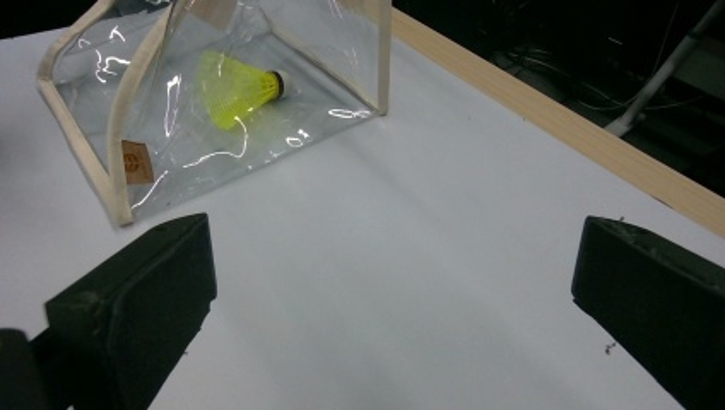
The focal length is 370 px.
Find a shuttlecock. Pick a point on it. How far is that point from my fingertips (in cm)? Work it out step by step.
Where the fingertips would meet: pixel (391, 226), depth ≈ 11.2 cm
Shuttlecock: pixel (240, 87), depth ≈ 32.4 cm
Ahead = object depth − fingertip depth = 32.4 − 11.2 = 21.2 cm
Right of the fingertips ≈ -11.5 cm
Down from the fingertips ≈ -10.8 cm
Straight-line distance = √(ahead² + right² + down²) = √(21.2² + (-11.5)² + (-10.8)²) = 26.4 cm
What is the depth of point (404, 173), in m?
0.320
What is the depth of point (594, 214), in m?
0.309
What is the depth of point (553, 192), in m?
0.321
